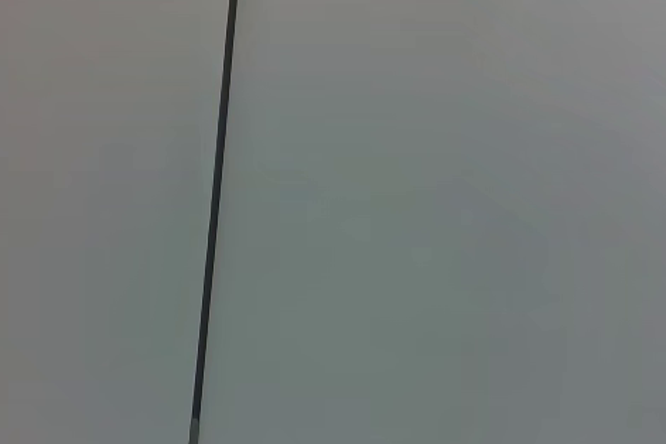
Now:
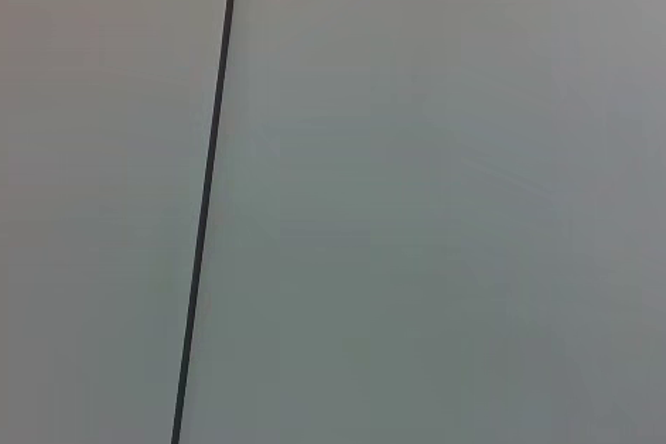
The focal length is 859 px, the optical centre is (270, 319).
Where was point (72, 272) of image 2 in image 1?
[84, 163]
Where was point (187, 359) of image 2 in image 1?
[211, 257]
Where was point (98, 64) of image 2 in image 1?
out of view
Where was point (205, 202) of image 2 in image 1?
[225, 84]
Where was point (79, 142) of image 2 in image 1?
[85, 18]
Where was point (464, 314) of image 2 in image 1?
[511, 199]
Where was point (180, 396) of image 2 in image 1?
[205, 296]
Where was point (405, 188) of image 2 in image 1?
[445, 61]
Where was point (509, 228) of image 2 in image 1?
[561, 102]
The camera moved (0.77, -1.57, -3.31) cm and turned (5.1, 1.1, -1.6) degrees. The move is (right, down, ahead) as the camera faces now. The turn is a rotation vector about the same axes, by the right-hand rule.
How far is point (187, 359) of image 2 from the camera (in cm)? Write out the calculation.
Match in image 1: (211, 257)
Lens distortion: small
Without the rotation = (211, 257) rotated by (-5.1, -1.1, 1.6) degrees = (195, 332)
Disparity in y = 332 - 359 = -27 px
Pixels from centre = 332 - 319 = 13 px
Depth = (focal length * move down - pixels from centre * move ahead) / disparity = (859 * (-1.57) - 13 * (-3.31)) / (-27) = (-1348.63 - (-43.03)) / (-27) = -1305.6 / (-27) = 48.4 cm
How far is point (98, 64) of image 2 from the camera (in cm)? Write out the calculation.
Match in image 1: out of view, so can't triangulate
Depth ~ 47.5 cm
